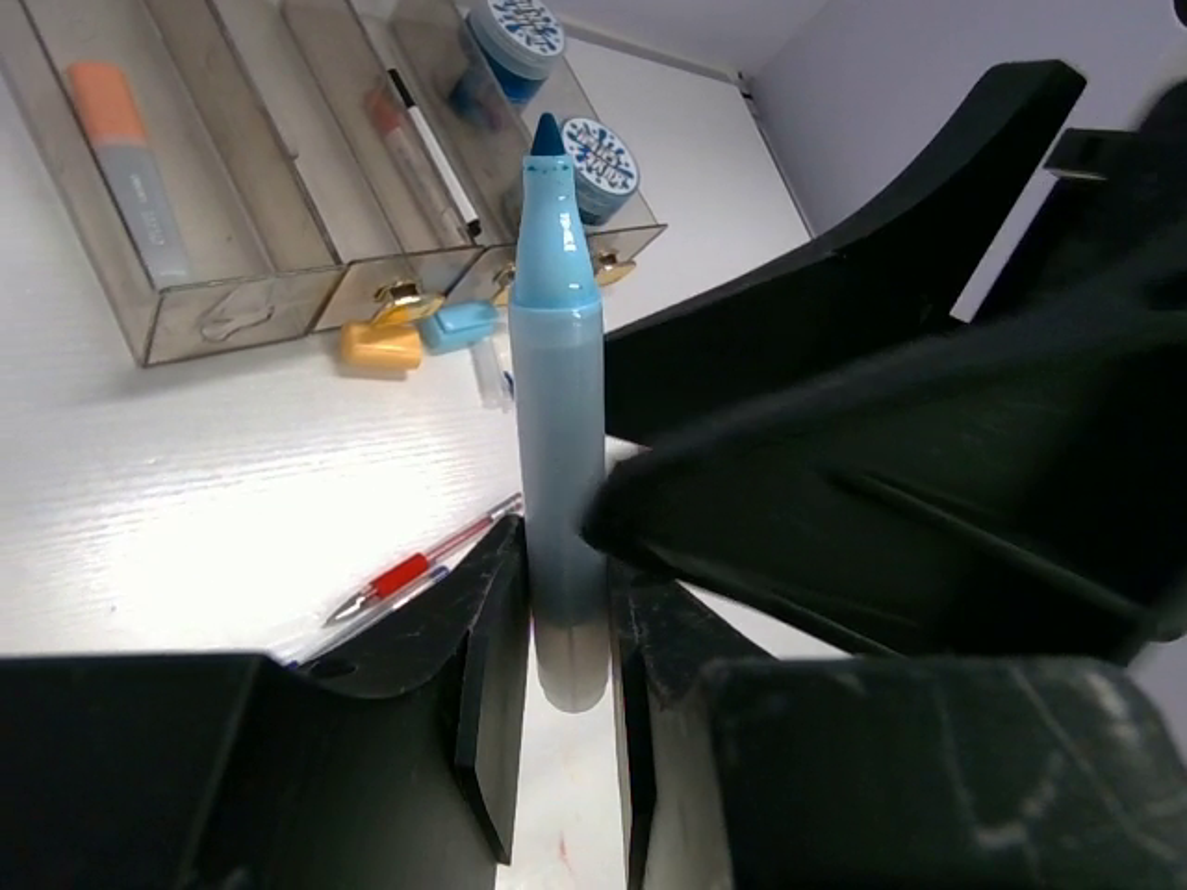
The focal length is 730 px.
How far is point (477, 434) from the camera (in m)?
0.408
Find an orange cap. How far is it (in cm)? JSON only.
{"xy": [104, 102], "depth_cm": 33.5}
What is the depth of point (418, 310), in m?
0.382
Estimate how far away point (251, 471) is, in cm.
32.7
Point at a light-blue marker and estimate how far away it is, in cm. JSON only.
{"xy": [553, 310], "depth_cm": 10.5}
